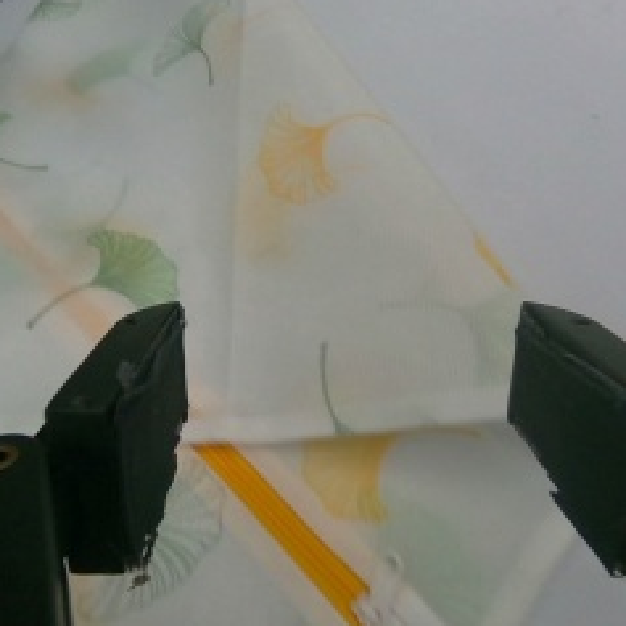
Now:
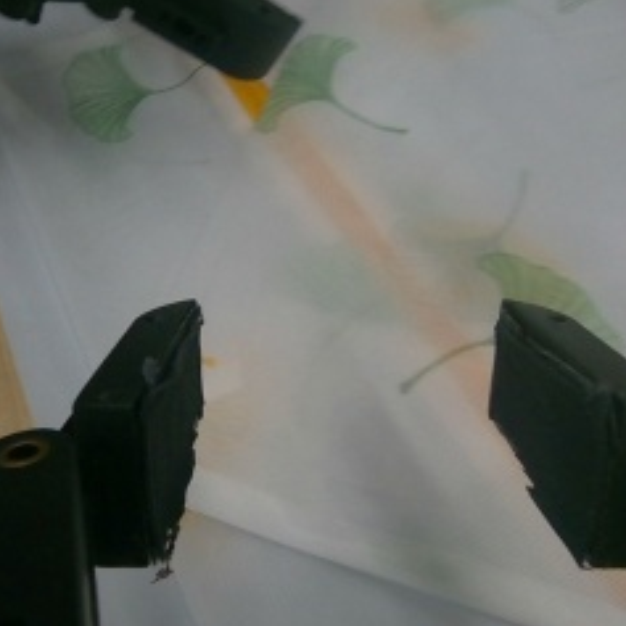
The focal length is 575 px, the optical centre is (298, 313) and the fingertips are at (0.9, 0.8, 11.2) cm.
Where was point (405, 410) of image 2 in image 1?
[32, 340]
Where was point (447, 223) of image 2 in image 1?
[70, 220]
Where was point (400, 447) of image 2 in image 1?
[27, 362]
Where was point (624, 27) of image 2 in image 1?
[187, 80]
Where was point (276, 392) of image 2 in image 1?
out of view
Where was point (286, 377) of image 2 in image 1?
out of view
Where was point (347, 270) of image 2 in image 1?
out of view
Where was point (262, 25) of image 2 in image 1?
out of view
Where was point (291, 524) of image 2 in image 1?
out of view
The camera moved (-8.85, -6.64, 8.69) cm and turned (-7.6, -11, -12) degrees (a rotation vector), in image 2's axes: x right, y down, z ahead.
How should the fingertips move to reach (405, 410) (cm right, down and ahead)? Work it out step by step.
In image 1: (32, 340)
Lens distortion: small
Corrected for the turn = (32, 340) rotated by (7.6, 11, 12) degrees = (162, 223)
Shift in x = 162 - 405 = -243 px
Pixels from centre = 162 - 298 = -136 px
Depth = (focal length × move right - pixels from centre × move ahead) / shift = (575 × (-8.85) - (-136) × 8.69) / (-243) = (-5088.75 - (-1181.84)) / (-243) = -3906.91 / (-243) = 16.1 cm
Right of the camera = (x - centre x) × depth / focal length = (405 - 298) × 16.1 / 575 = 3.0 cm
Down from the camera = (y - centre y) × depth / focal length = (410 - 313) × 16.1 / 575 = 2.7 cm
From the fingertips = (right, down, depth) - fingertips = (3.0, 2.7, 16.1) - (0.9, 0.8, 11.2) = (2.1, 1.9, 4.9) cm
Between the fingers? no
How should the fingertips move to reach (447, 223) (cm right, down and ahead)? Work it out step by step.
In image 1: (70, 220)
Lens distortion: small
Corrected for the turn = (70, 220) rotated by (7.6, 11, 12) degrees = (215, 113)
Shift in x = 215 - 447 = -232 px
Pixels from centre = 215 - 298 = -83 px
Depth = (focal length × move right - pixels from centre × move ahead) / shift = (575 × (-8.85) - (-83) × 8.69) / (-232) = (-5088.75 - (-721.27)) / (-232) = -4367.48 / (-232) = 18.8 cm
Right of the camera = (x - centre x) × depth / focal length = (447 - 298) × 18.8 / 575 = 4.9 cm
Down from the camera = (y - centre y) × depth / focal length = (223 - 313) × 18.8 / 575 = -2.9 cm
From the fingertips = (right, down, depth) - fingertips = (4.9, -2.9, 18.8) - (0.9, 0.8, 11.2) = (4.0, -3.7, 7.6) cm
Between the fingers? no
